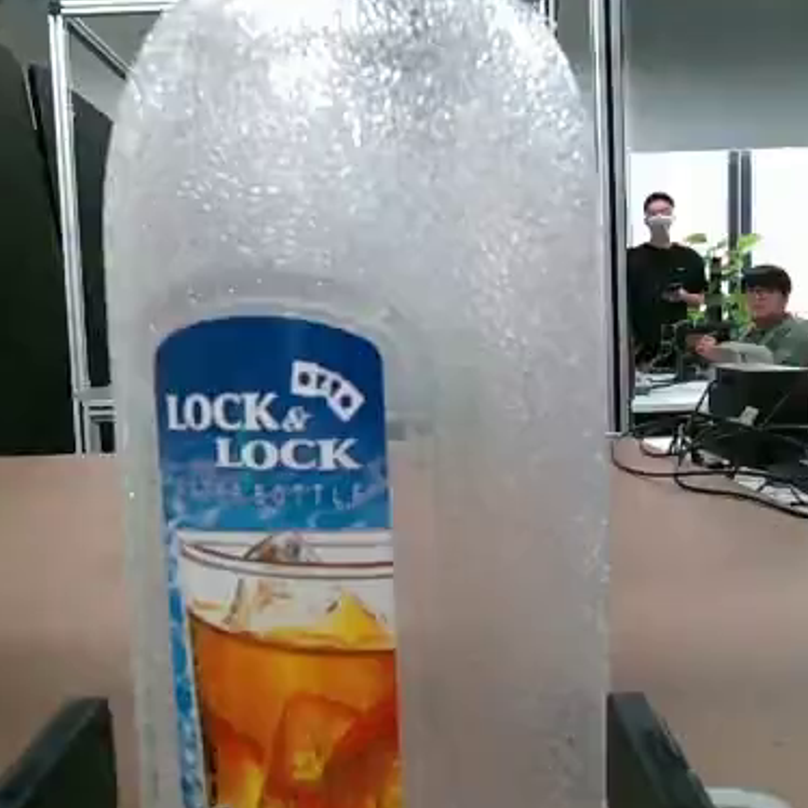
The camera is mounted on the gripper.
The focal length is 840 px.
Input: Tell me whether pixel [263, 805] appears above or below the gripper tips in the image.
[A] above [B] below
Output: B
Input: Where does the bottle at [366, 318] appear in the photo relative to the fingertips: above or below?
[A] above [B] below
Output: A
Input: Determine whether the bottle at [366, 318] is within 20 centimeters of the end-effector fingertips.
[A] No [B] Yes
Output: B
